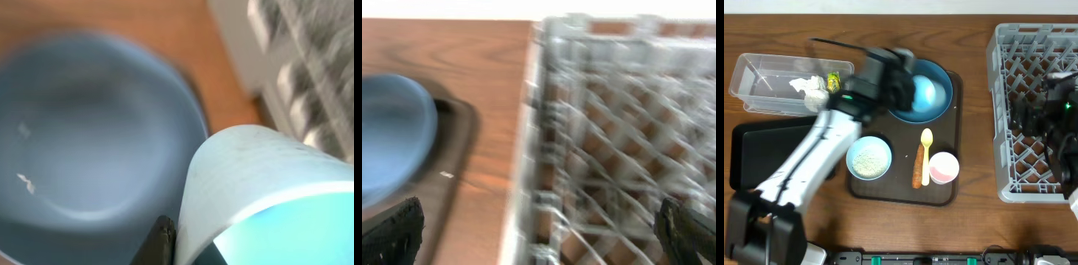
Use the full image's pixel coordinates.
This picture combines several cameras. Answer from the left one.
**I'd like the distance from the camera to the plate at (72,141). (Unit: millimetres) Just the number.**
255

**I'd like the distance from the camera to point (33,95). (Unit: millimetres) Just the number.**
240

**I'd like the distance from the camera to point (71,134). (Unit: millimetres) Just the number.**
256

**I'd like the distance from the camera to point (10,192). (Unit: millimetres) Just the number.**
217

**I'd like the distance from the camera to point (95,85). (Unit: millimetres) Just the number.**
277

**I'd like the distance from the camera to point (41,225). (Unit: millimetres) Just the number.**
222

